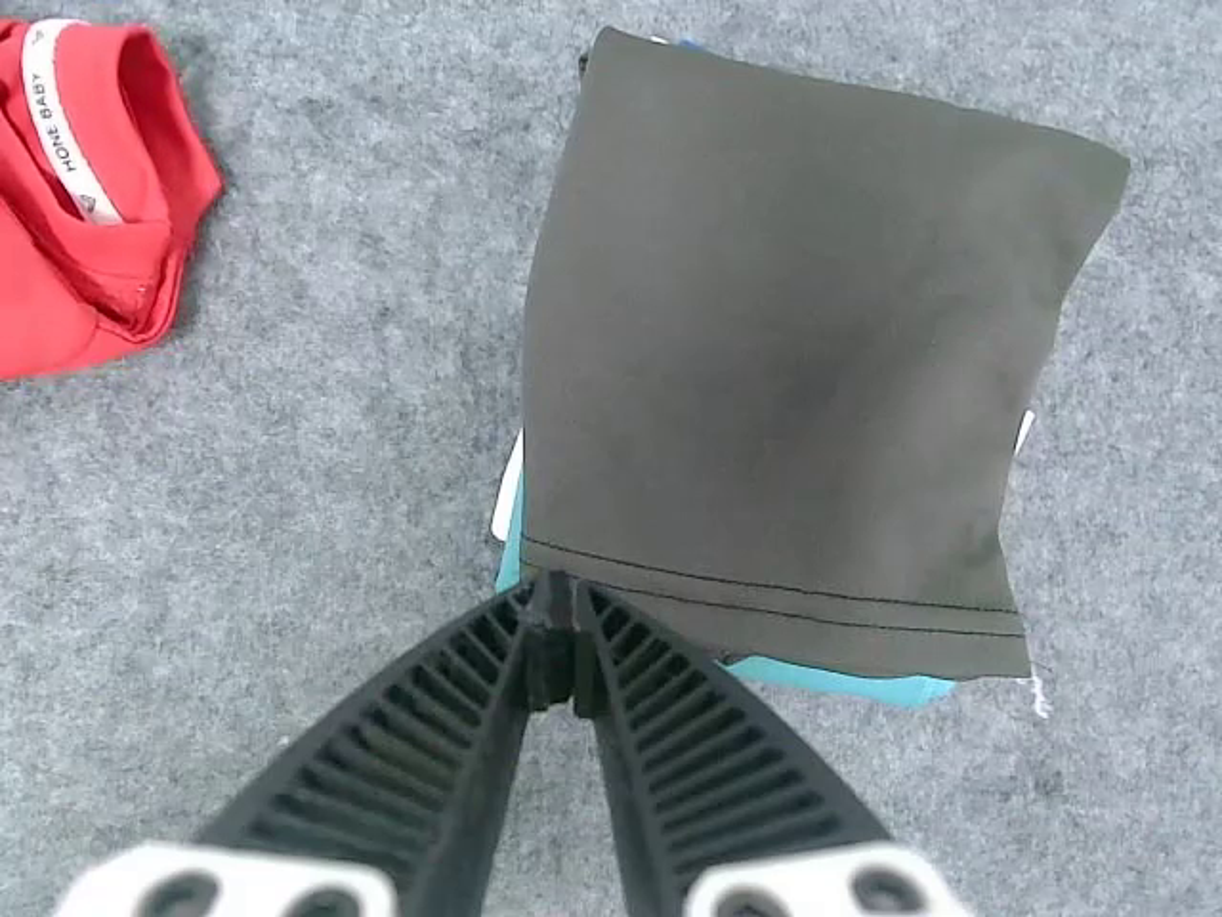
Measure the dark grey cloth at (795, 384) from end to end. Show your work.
True size ≈ 16.4 cm
Edge pixels: (742, 652), (856, 86)
Size in the image = sqrt((856 - 742)^2 + (652 - 86)^2) = 577 px
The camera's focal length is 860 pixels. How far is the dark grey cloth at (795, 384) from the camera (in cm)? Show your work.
Distance = focal length * true size / size in the image = 860 * 16.4 / 577 = 24.4 cm
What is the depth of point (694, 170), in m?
0.242
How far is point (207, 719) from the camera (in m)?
0.268
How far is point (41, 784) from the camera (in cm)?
25.7
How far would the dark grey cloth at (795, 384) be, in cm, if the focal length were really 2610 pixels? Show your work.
Distance = focal length * true size / size in the image = 2610 * 16.4 / 577 = 74.2 cm
